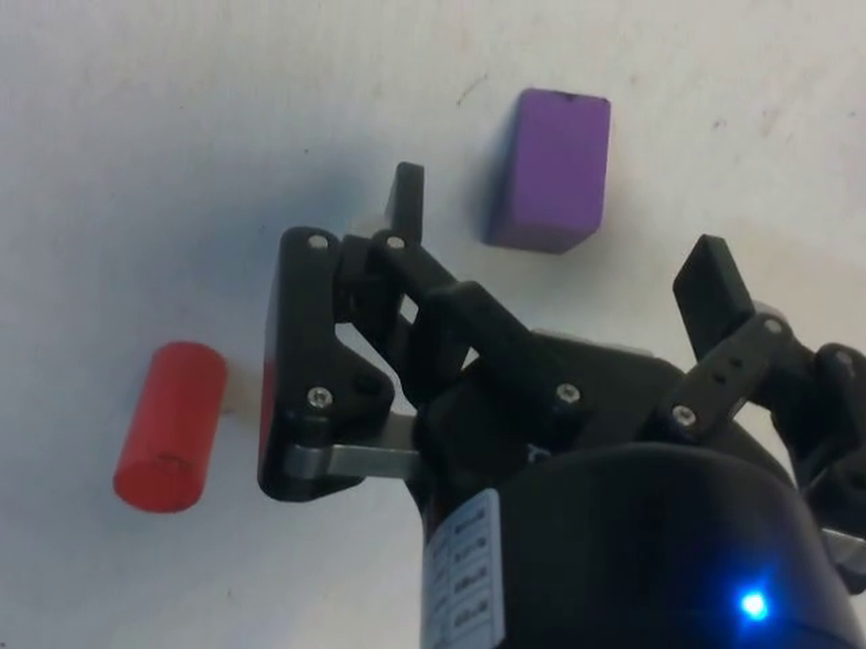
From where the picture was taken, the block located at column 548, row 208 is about 25.3 centimeters away.
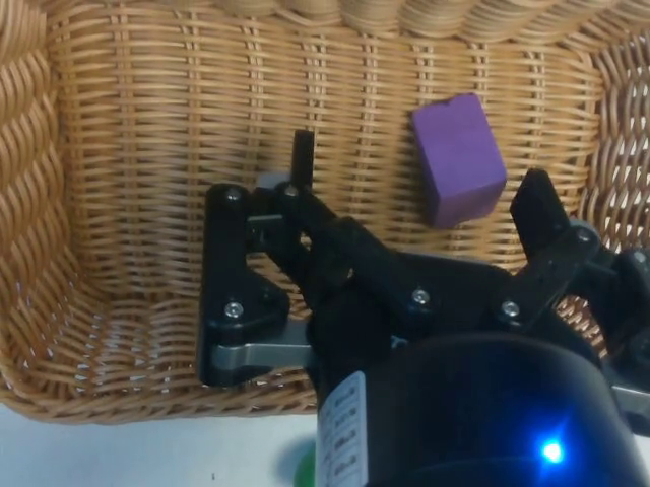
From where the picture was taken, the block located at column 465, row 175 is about 26.0 centimeters away.
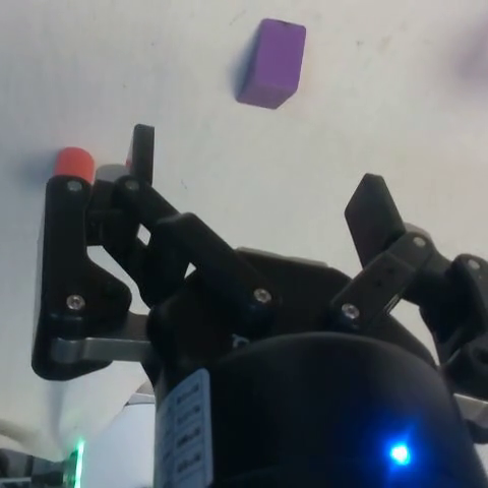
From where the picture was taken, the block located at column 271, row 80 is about 38.7 centimeters away.
